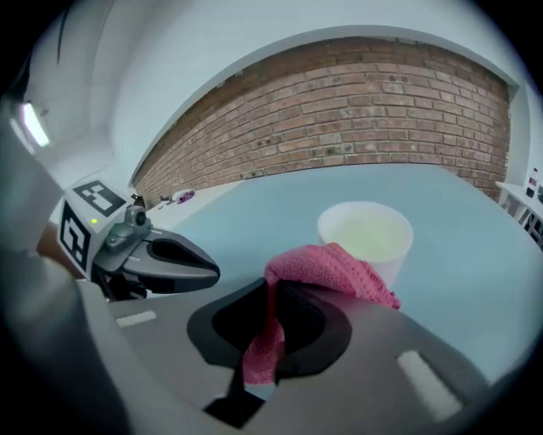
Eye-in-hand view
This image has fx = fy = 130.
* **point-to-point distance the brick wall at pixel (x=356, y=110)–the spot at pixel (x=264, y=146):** 54 cm
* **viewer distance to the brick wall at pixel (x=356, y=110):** 44 cm
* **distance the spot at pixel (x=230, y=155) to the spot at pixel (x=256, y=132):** 27 cm
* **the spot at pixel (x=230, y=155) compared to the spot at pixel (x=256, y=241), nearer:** the spot at pixel (x=256, y=241)
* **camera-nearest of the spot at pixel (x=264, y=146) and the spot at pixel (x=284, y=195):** the spot at pixel (x=284, y=195)
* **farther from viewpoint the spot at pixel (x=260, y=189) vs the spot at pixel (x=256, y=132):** the spot at pixel (x=256, y=132)
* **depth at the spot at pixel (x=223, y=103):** 63 cm
